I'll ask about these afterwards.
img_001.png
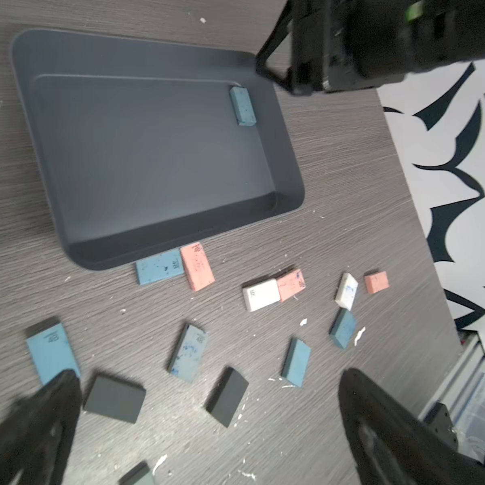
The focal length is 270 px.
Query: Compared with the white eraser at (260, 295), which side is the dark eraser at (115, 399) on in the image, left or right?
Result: left
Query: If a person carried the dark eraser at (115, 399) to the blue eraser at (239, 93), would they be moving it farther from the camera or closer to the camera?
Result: farther
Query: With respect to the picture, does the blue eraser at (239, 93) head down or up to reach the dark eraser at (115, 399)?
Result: down
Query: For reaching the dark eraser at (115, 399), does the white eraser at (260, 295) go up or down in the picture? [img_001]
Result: down
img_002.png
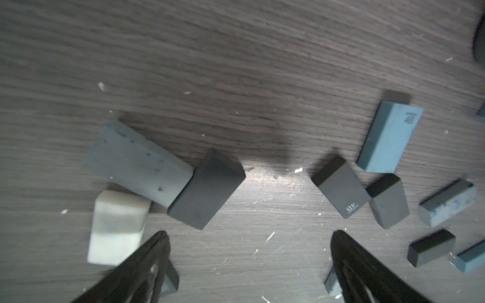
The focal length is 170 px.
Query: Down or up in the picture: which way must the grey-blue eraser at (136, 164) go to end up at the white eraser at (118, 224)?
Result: down
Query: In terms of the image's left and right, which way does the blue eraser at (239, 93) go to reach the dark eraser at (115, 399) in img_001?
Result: left
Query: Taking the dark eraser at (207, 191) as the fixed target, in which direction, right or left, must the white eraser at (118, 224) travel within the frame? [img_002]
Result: right
